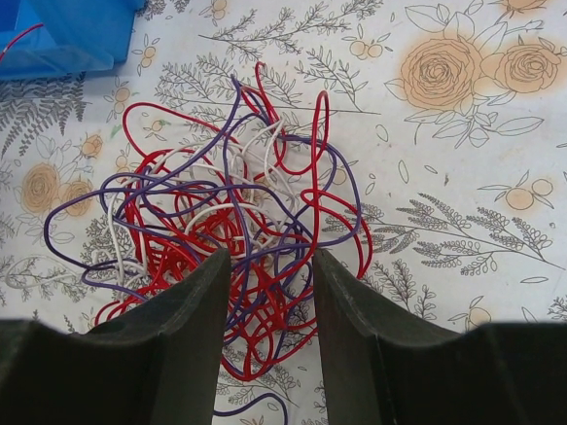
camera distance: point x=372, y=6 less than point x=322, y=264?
No
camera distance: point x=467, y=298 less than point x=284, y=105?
Yes
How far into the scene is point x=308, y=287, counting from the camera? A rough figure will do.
21 cm
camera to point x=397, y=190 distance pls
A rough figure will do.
20 cm
